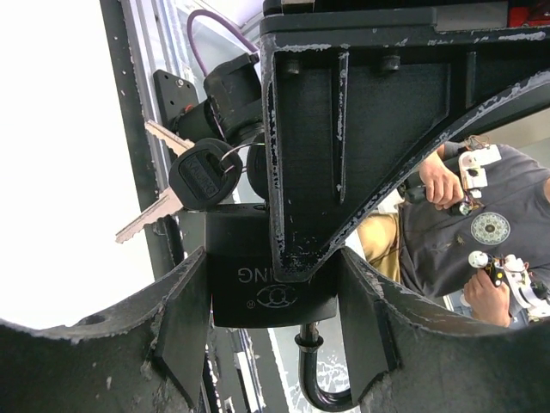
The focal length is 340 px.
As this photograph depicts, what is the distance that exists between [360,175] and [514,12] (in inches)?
2.71

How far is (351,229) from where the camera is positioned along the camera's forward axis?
4.53 inches

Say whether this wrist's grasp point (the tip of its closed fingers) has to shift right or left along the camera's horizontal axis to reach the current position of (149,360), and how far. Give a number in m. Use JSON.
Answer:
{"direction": "left", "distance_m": 0.024}

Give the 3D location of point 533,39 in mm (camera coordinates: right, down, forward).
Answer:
(67, -44, 88)

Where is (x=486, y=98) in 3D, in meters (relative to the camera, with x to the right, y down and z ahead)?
(0.059, -0.031, 0.096)

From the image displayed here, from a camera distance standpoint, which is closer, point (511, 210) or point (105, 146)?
point (105, 146)

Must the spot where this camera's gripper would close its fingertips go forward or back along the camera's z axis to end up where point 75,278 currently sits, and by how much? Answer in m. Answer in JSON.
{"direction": "forward", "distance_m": 0.138}

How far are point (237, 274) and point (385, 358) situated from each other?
0.068 m

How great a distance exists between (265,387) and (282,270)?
1.210 feet

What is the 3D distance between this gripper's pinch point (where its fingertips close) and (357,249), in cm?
73.1

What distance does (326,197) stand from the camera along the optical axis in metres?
0.112

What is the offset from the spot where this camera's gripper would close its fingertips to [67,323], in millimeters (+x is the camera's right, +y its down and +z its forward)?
(-172, 77, 122)

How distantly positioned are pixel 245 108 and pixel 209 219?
0.256m

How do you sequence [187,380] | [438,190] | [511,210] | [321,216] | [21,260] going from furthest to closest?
[511,210]
[438,190]
[21,260]
[321,216]
[187,380]

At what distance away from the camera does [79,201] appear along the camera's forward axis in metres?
0.312

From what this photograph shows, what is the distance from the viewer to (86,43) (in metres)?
0.377

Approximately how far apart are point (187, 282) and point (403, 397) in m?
0.063

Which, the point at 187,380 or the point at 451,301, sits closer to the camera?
the point at 187,380

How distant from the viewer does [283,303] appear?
0.128 meters

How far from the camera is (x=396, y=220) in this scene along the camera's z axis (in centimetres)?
110.2

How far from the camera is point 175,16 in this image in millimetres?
535

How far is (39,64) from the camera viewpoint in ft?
1.064

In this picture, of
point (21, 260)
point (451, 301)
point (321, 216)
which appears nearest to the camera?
point (321, 216)

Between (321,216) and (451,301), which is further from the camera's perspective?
(451,301)

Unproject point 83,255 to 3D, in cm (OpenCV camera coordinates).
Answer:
(-17.7, 4.5, 29.9)

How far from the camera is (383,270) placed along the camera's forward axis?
105.6cm

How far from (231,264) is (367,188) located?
2.26 inches
